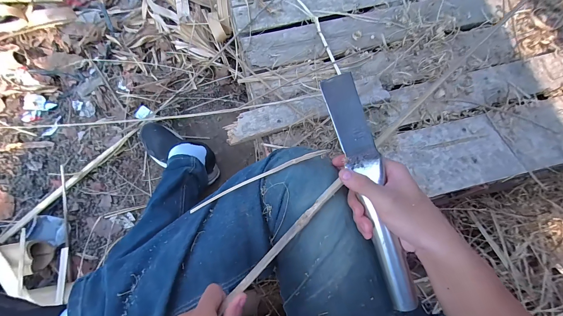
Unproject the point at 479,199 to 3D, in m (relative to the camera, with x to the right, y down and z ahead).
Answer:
(0.445, 0.093, 0.592)

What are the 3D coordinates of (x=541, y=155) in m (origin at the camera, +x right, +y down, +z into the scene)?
(0.447, -0.004, 0.453)

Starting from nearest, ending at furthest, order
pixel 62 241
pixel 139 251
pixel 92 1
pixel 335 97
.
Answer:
pixel 335 97
pixel 139 251
pixel 62 241
pixel 92 1

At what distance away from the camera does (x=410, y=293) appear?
298mm

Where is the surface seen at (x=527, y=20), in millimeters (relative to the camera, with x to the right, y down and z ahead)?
(521, -292, 558)

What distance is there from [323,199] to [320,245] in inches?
2.20

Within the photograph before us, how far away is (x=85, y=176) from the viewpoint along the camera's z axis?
2.496 ft

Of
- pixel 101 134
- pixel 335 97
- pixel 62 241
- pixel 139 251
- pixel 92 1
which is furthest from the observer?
pixel 92 1

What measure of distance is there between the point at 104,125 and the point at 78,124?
0.078 metres

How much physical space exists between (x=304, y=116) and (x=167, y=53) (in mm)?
701

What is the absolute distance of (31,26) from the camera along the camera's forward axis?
3.098 ft

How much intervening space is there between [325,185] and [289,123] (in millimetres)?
191

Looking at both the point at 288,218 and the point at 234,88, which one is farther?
the point at 234,88

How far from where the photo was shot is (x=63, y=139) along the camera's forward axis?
0.804m

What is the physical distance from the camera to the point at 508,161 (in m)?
0.457

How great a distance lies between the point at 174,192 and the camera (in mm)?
613

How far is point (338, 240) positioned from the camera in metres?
0.308

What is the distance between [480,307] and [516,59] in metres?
0.501

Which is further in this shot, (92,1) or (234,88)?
(92,1)

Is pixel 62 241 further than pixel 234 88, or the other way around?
pixel 234 88

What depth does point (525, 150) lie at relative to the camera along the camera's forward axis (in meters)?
0.459

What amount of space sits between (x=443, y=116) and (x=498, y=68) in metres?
0.165

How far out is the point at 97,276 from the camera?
40.3 centimetres
